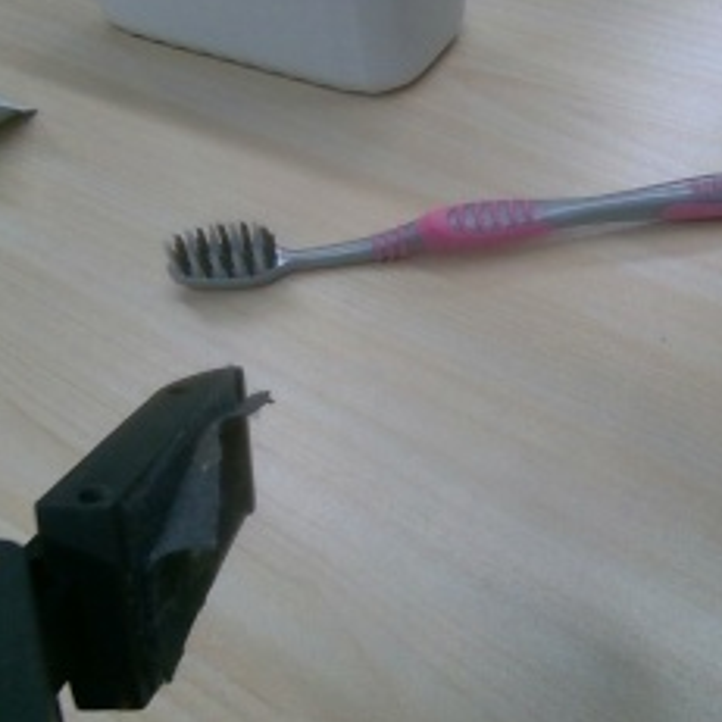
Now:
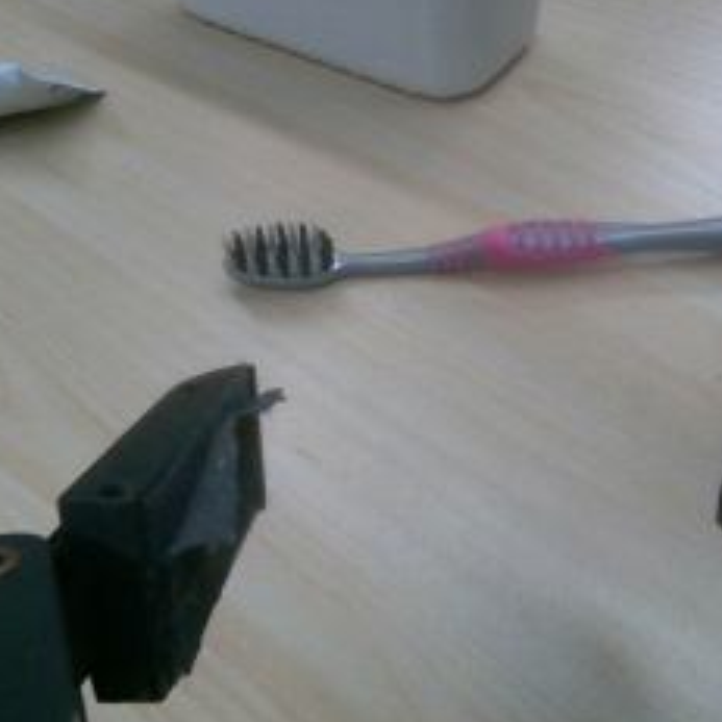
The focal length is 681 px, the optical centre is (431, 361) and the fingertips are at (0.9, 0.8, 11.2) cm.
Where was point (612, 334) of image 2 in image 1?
[556, 307]
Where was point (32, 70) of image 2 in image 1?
out of view
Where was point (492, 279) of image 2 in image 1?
[436, 263]
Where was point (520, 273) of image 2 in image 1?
[463, 255]
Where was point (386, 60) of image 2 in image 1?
[317, 60]
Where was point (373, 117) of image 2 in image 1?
[308, 115]
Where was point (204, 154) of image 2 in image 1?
[142, 164]
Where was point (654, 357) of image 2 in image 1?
[599, 325]
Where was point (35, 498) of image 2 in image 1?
out of view
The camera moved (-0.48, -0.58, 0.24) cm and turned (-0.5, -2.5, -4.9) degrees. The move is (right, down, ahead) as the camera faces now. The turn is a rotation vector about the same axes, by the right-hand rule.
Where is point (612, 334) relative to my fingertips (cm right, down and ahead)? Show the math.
Same point in image 1: (556, 307)
Lens distortion: small
Corrected for the turn = (556, 307) rotated by (0.5, 2.5, 4.9) degrees = (592, 313)
Shift in y = 313 - 334 = -21 px
Pixels from centre = 313 - 361 = -48 px
Depth = (focal length * move down - pixels from centre * move ahead) / shift = (681 * (-0.58) - (-48) * 0.24) / (-21) = (-394.98 - (-11.52)) / (-21) = -383.46 / (-21) = 18.3 cm
Right of the camera = (x - centre x) * depth / focal length = (612 - 431) * 18.3 / 681 = 4.9 cm
Down from the camera = (y - centre y) * depth / focal length = (334 - 361) * 18.3 / 681 = -0.7 cm
Offset = (right, down, depth) - fingertips = (4.9, -0.7, 18.3) - (0.9, 0.8, 11.2) = (4.0, -1.5, 7.1) cm
If I closed now, would that point be between the fingertips? no
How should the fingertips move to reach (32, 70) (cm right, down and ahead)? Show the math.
Same point in image 1: out of view, so can't triangulate
Estimated depth ≈ 20.5 cm
Right of the camera ≈ -12.1 cm
Down from the camera ≈ -8.9 cm
Offset = (right, down, depth) - fingertips = (-12.1, -8.9, 20.5) - (0.9, 0.8, 11.2) = (-13.0, -9.7, 9.3) cm
If I closed now, would that point be between the fingertips? no
